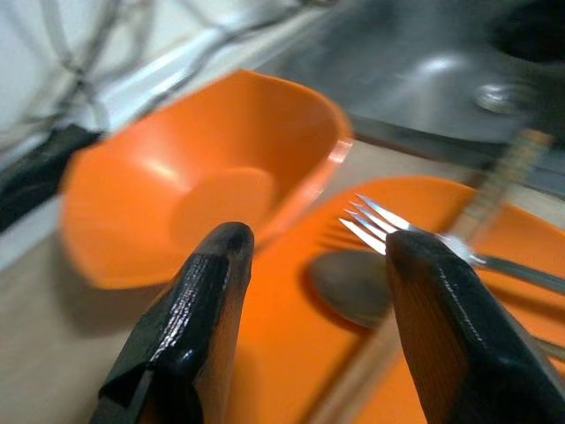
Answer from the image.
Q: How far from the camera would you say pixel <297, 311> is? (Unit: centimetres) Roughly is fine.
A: I'd say 19cm.
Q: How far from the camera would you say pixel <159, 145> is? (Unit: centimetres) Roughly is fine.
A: I'd say 29cm.
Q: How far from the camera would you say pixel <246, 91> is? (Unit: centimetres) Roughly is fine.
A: I'd say 29cm.
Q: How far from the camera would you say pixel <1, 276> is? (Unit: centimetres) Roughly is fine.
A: I'd say 29cm.
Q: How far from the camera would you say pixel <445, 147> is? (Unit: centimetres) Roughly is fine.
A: I'd say 25cm.
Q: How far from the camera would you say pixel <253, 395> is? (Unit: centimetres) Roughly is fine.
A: I'd say 16cm.
